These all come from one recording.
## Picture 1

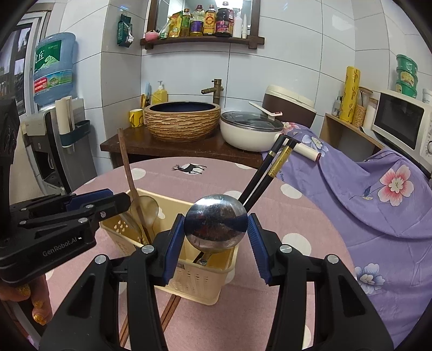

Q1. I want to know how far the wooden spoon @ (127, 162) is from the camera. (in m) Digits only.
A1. 0.181

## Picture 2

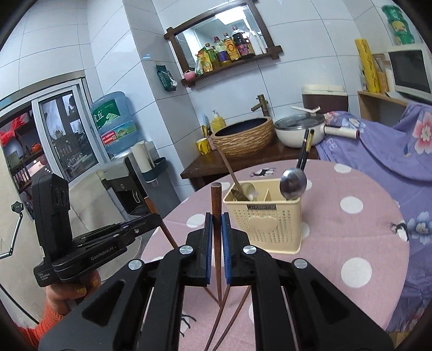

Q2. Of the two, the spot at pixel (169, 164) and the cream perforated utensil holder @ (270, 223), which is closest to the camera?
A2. cream perforated utensil holder @ (270, 223)

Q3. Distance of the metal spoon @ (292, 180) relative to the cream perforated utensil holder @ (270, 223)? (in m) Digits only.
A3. 0.099

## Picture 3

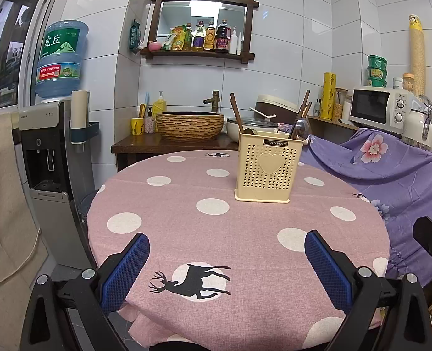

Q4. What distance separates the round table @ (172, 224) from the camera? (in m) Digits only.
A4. 0.343

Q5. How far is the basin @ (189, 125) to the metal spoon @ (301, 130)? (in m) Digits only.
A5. 0.620

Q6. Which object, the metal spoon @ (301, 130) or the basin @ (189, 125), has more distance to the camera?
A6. basin

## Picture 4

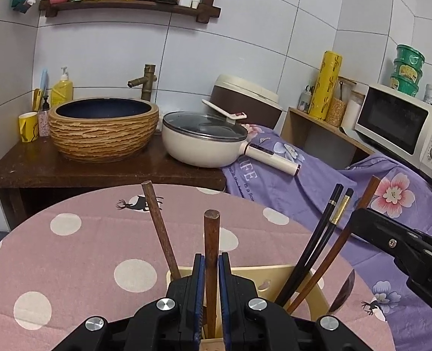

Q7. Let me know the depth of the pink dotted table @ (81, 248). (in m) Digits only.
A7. 0.349

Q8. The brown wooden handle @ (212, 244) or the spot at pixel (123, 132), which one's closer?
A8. brown wooden handle @ (212, 244)

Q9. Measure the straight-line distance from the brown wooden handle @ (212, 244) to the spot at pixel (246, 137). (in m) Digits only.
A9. 0.646

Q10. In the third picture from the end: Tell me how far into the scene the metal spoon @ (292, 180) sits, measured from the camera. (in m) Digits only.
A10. 0.233

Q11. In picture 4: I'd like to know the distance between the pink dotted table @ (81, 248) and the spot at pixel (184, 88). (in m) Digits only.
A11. 0.833

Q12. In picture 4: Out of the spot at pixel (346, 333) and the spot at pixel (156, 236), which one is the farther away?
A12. spot at pixel (156, 236)

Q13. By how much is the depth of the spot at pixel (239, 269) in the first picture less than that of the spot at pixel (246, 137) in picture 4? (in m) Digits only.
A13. 0.484

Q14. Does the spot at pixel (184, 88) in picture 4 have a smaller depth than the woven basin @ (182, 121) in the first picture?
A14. No.

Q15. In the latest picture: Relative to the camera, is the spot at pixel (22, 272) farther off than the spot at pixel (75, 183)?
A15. No.

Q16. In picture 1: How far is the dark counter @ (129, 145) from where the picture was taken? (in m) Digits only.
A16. 0.678

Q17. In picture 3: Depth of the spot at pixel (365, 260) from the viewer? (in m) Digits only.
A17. 0.239

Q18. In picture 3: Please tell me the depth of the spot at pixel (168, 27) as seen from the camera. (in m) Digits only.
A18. 1.048

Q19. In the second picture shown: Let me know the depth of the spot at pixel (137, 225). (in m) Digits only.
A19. 0.170

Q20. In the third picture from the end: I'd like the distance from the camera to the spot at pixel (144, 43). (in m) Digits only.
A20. 0.787

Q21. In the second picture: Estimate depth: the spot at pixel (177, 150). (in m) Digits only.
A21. 1.043

